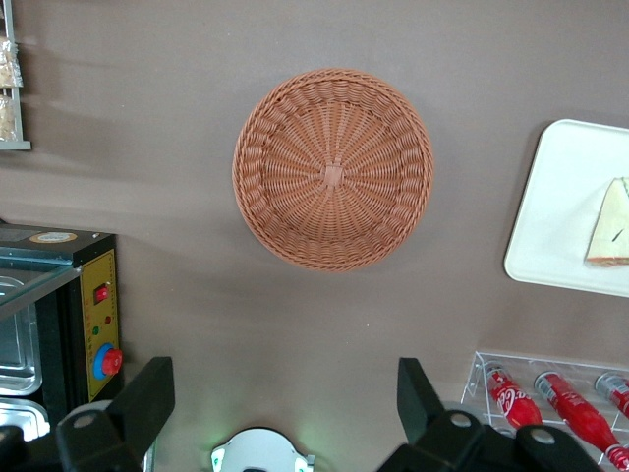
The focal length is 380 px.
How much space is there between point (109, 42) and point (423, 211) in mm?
527

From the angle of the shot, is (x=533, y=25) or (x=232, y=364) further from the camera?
(x=232, y=364)

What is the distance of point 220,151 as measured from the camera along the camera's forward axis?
0.599m

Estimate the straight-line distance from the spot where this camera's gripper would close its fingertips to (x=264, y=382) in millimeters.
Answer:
590

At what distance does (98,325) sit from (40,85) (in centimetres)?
37.8

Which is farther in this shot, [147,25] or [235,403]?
[235,403]

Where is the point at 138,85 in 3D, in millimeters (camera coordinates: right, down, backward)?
(-271, -236, -573)

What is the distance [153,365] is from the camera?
0.138 metres

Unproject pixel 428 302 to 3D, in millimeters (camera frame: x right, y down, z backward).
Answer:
(193, 107, -665)

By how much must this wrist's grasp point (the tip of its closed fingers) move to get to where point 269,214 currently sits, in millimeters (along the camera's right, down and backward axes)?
(-63, -94, -442)

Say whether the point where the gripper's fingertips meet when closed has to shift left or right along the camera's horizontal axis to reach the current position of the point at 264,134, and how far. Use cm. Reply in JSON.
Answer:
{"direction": "left", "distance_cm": 6.6}

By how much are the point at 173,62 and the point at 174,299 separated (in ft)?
1.257

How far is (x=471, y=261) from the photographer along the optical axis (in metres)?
0.645

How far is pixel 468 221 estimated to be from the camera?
62.7cm

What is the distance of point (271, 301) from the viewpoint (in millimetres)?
665

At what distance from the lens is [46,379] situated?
566 millimetres

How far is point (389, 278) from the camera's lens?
65.3cm

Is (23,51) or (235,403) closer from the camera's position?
(23,51)

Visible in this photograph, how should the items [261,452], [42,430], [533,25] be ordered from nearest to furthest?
[533,25]
[42,430]
[261,452]

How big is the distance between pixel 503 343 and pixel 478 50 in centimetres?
49.3

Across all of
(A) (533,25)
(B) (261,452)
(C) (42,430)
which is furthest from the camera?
(B) (261,452)

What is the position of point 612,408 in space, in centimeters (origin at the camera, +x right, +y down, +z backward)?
(55.2, 31.3, -71.0)

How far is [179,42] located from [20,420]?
62.2cm

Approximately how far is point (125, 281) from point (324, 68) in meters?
0.483

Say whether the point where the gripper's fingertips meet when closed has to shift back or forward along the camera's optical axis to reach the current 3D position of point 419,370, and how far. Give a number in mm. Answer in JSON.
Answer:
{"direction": "back", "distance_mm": 29}

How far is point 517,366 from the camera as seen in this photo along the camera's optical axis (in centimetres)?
69.6

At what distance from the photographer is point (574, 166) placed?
23.60 inches
